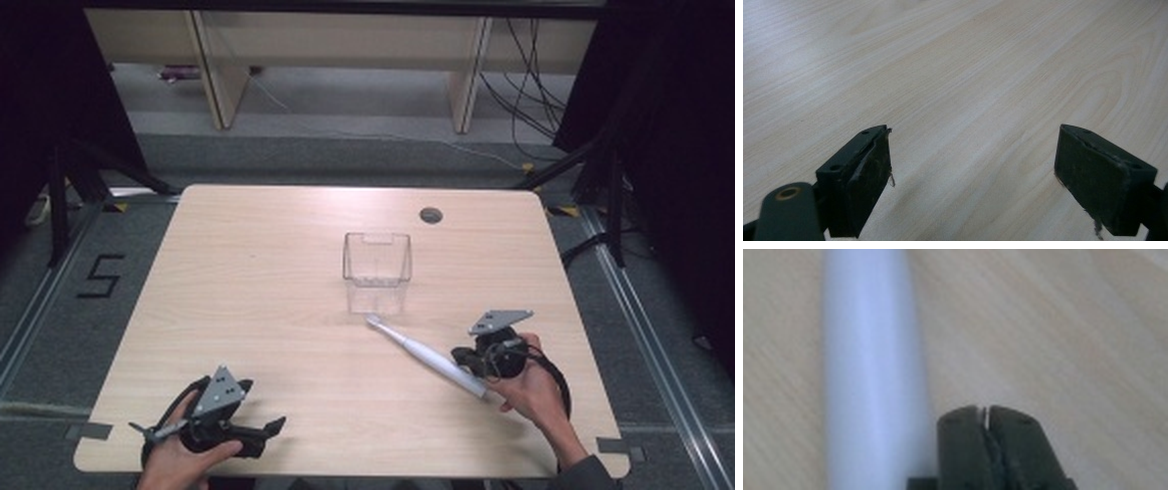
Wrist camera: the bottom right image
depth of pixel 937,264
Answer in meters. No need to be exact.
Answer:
Maybe 0.15 meters.
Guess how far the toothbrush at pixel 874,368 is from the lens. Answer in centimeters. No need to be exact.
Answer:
Around 10 centimeters.
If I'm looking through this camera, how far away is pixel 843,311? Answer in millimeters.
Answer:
The camera is 134 millimeters from pixel 843,311.
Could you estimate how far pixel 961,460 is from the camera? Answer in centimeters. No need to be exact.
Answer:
That's 8 centimeters.
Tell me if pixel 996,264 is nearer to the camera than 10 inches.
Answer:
Yes
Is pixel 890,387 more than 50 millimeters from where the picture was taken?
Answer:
Yes
